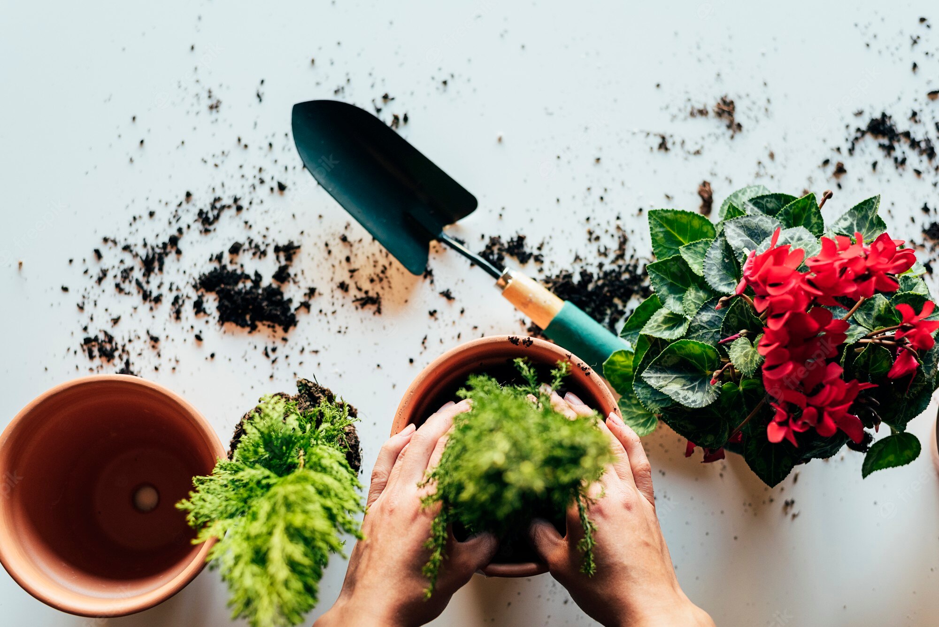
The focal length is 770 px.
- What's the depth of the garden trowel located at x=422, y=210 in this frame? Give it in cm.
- 60.2 centimeters.
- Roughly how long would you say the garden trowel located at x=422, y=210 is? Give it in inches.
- 12.2 inches.
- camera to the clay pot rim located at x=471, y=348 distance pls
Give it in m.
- 0.498 meters.
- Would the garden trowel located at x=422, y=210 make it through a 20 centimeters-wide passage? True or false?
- True.
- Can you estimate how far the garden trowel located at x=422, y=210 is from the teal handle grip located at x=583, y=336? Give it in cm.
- 16.1 centimeters.
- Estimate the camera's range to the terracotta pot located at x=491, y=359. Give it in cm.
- 50.6 centimeters.
